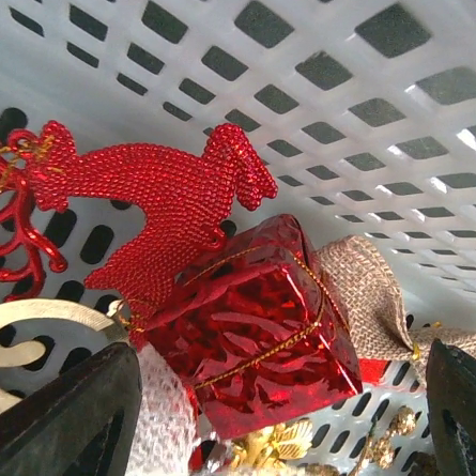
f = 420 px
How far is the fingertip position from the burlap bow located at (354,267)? I'd put it at 1.4 inches.
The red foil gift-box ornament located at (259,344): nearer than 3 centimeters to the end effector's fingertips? yep
